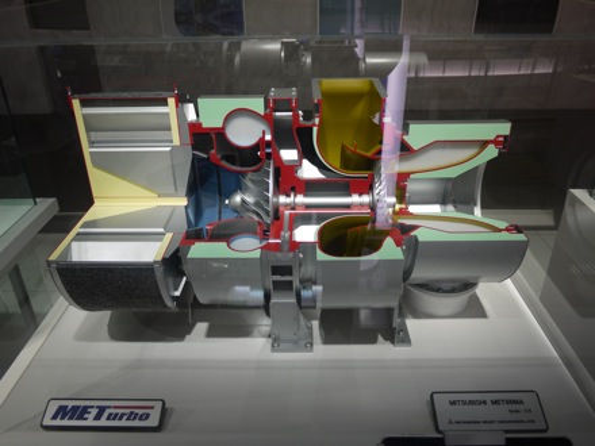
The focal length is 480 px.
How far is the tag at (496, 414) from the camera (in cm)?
64.1
